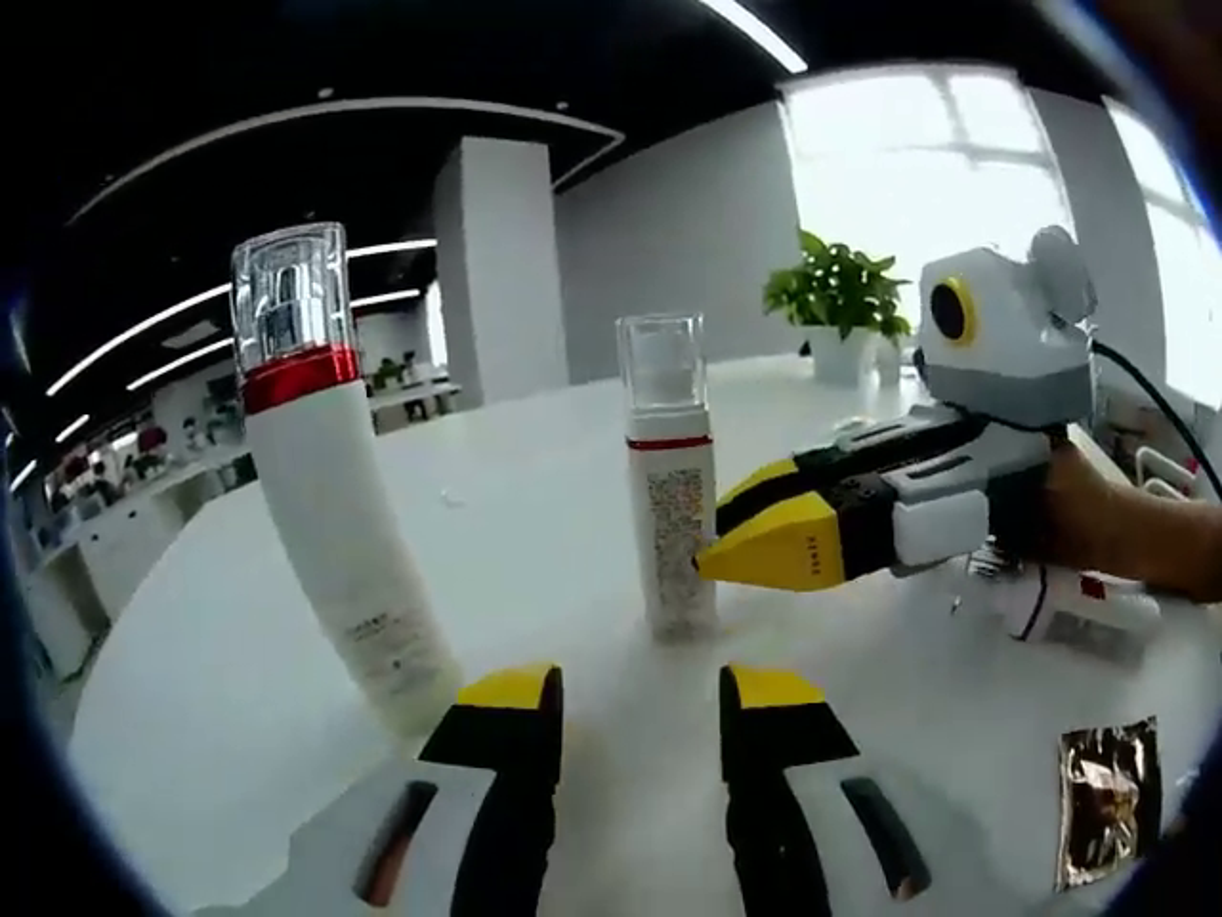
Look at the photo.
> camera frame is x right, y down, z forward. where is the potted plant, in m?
[0.473, -0.410, 0.748]
